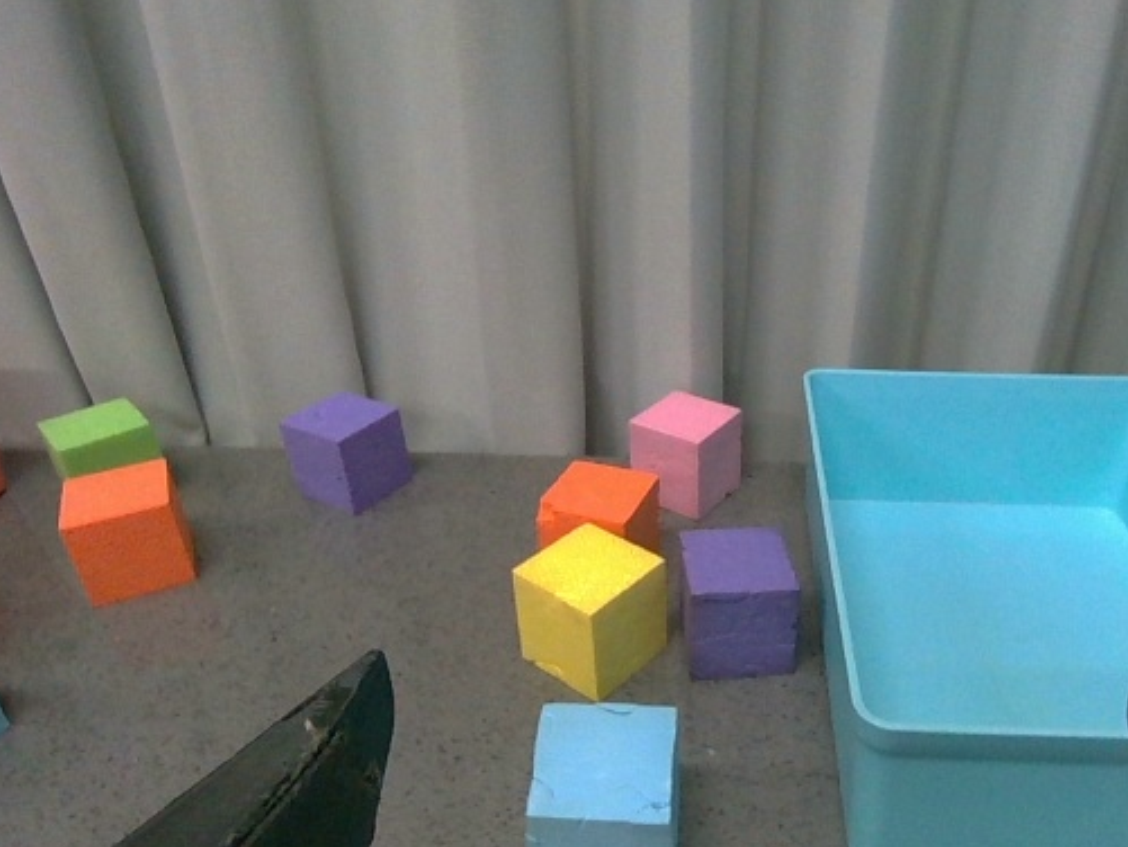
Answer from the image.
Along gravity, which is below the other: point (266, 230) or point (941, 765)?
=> point (941, 765)
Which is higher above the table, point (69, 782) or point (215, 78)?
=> point (215, 78)
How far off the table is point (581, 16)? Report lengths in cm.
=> 31.1
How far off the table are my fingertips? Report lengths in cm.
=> 28.1
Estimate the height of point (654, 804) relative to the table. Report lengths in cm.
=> 5.5
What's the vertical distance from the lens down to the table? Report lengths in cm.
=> 35.2
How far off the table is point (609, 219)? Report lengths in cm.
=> 17.7
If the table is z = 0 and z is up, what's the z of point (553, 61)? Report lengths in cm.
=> 28.5
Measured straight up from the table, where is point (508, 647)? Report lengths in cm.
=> 0.0
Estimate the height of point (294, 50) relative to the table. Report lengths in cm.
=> 29.5
